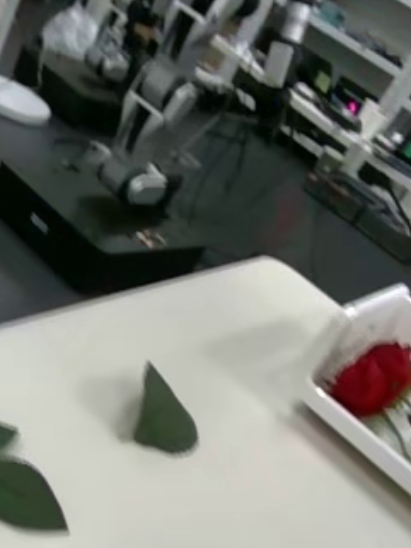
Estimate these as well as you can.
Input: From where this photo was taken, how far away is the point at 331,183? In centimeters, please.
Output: 509.2
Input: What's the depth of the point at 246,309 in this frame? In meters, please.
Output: 0.932
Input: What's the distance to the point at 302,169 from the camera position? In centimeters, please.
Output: 535.6
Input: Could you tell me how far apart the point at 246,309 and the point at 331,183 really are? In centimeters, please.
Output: 429.7
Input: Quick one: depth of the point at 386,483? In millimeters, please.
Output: 729
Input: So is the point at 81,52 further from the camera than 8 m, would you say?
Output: no
